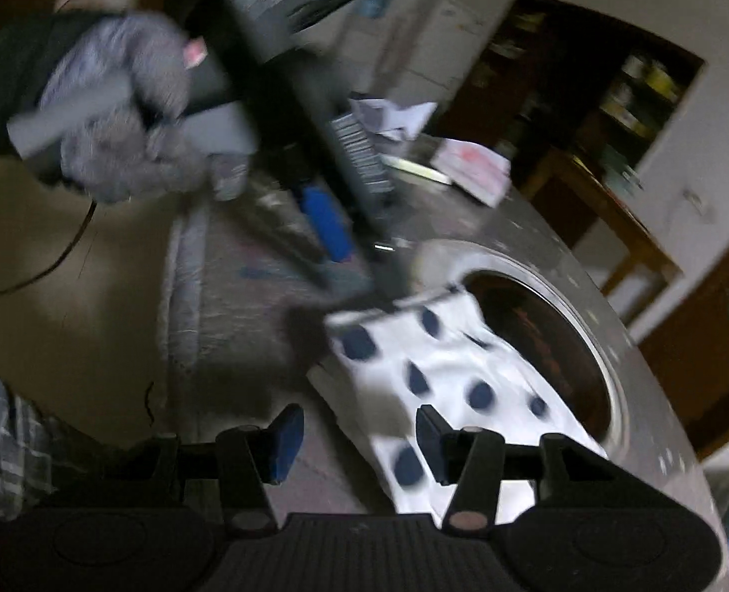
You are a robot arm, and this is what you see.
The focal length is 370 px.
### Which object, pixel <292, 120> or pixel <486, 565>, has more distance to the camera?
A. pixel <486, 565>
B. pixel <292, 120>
B. pixel <292, 120>

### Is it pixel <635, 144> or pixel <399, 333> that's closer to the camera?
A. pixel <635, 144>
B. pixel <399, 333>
B. pixel <399, 333>

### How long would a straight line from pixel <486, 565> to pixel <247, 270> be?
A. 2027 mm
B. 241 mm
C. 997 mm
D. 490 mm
B. 241 mm

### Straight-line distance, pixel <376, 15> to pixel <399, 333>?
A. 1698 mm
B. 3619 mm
B. 3619 mm

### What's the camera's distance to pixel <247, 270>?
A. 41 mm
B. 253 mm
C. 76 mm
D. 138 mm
B. 253 mm

